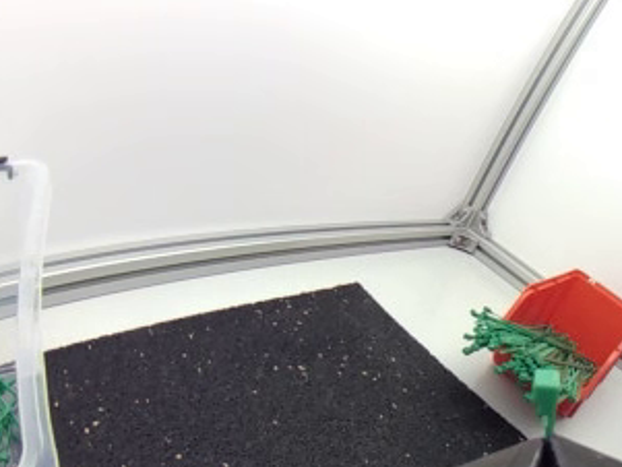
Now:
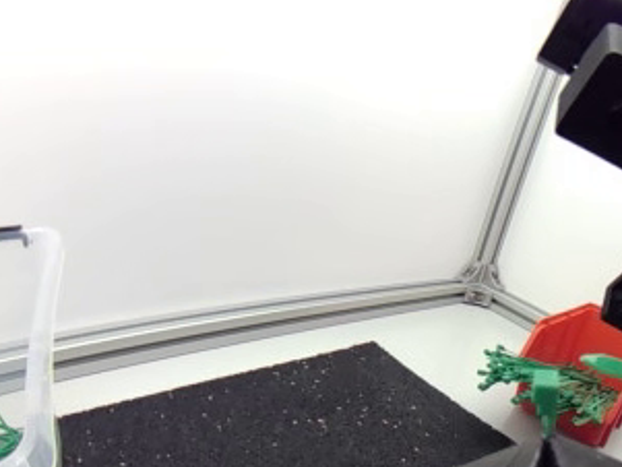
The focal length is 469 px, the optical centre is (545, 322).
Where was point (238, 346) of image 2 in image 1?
[220, 277]
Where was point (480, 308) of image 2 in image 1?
[464, 254]
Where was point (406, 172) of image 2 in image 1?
[411, 111]
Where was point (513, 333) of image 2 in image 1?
[494, 284]
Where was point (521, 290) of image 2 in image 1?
[507, 241]
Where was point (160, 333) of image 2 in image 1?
[142, 262]
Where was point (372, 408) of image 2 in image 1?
[353, 357]
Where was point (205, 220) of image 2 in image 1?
[200, 145]
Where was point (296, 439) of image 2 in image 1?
[276, 387]
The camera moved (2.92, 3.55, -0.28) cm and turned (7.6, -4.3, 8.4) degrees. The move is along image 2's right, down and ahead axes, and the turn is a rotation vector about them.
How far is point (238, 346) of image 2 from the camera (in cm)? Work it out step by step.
Match in image 1: (220, 277)
Lens distortion: too large to triangulate
Depth by eye ≈ 50.9 cm
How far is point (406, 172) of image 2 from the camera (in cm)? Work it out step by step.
Match in image 1: (411, 111)
Lens distortion: too large to triangulate
Depth by eye ≈ 70.1 cm
